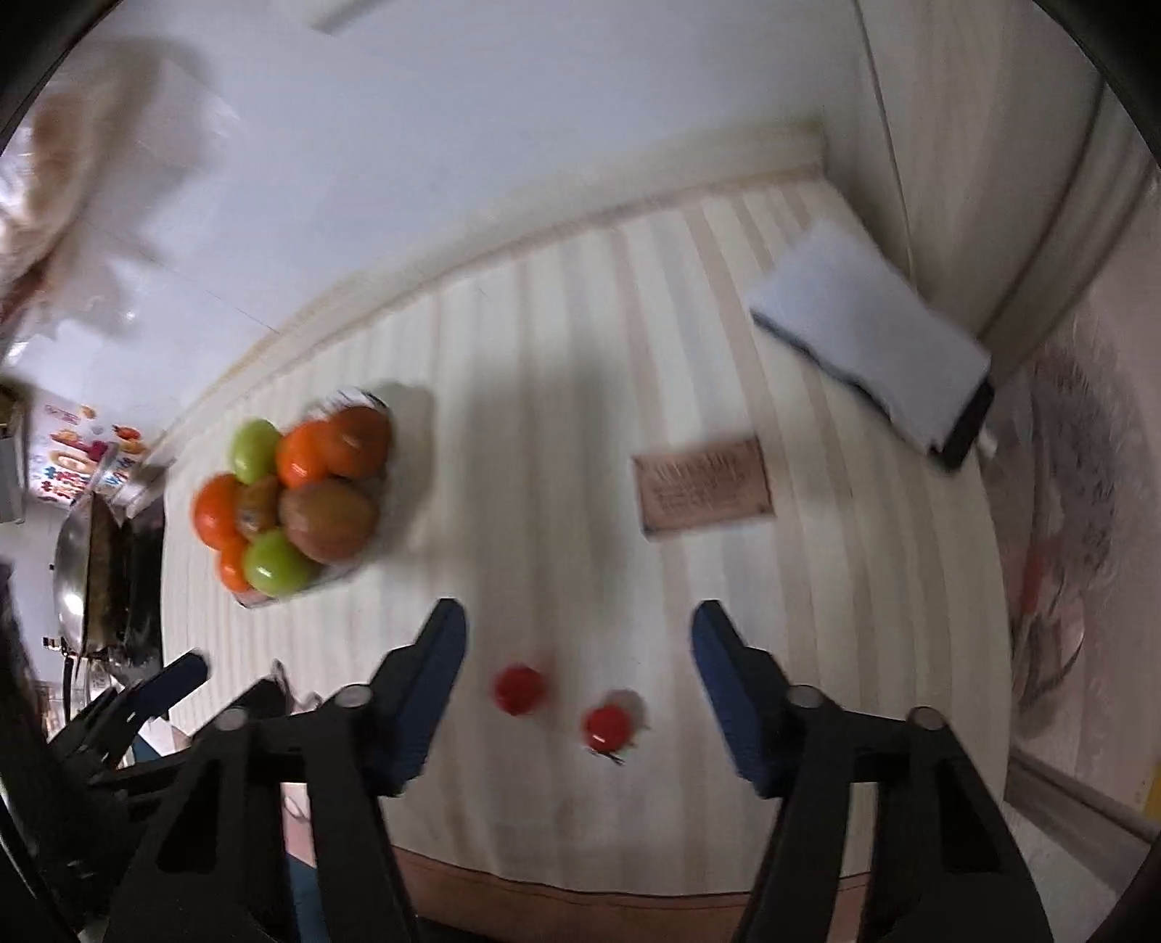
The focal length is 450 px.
After the wrist spins the camera 180 degrees about its viewing axis, where does the folded pale cloth at x=867, y=319 appear, left or right?
Answer:
left
With 12 o'clock as straight ahead, which is closer to the direction of the folded pale cloth at x=867, y=319 for a viewer at the camera looking where it looks: 9 o'clock or 3 o'clock?
Answer:
3 o'clock
